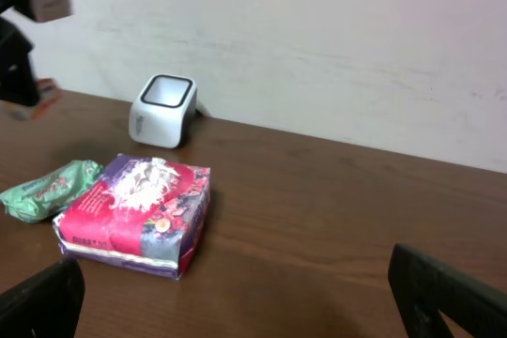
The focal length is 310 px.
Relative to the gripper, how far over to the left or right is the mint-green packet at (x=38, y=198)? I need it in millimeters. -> It comes to 195 mm left.
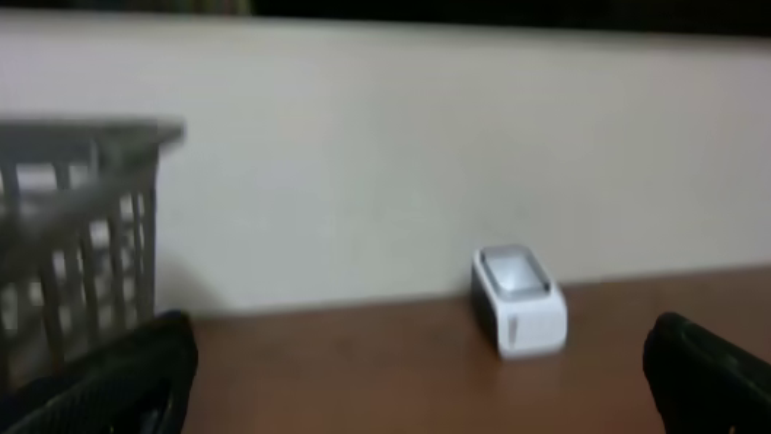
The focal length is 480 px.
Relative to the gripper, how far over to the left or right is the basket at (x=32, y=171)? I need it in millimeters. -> It comes to 302 mm left.
